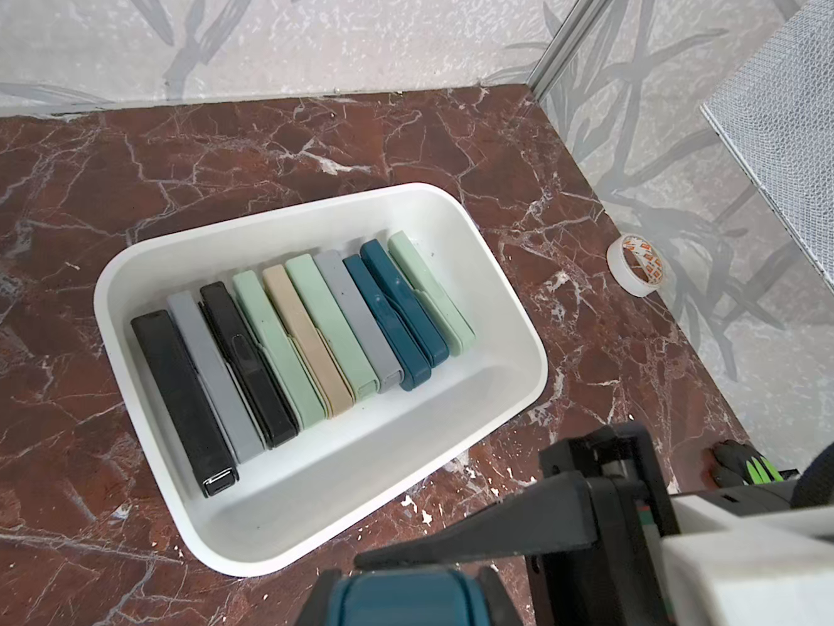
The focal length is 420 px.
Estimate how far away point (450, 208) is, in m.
0.466
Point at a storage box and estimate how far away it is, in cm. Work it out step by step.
Position in the image: (305, 491)
Opposite edges: (138, 438), (501, 271)
Span in pixels = √((501 - 138)² + (438 - 271)²) = 400 px
Real span ≈ 35.6 cm
Depth = focal length × real span / span in pixels = 420 × 35.6 / 400 = 37.4 cm
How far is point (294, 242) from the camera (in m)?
0.403
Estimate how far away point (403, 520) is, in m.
0.393
